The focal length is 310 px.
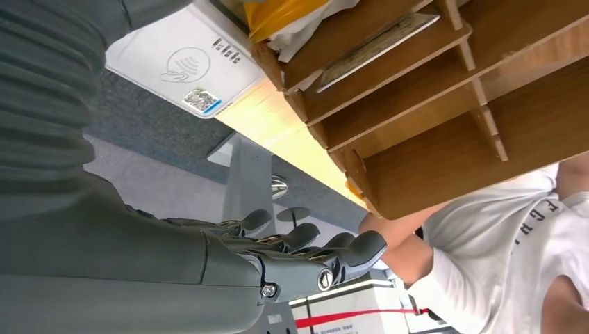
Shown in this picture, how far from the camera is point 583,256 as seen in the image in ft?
1.974

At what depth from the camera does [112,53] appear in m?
0.199

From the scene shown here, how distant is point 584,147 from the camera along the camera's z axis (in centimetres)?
18.4

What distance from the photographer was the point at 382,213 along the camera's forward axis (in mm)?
240

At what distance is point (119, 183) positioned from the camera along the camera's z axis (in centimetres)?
142.7

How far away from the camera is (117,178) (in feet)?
4.572

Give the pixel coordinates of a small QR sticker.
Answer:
[201,100]
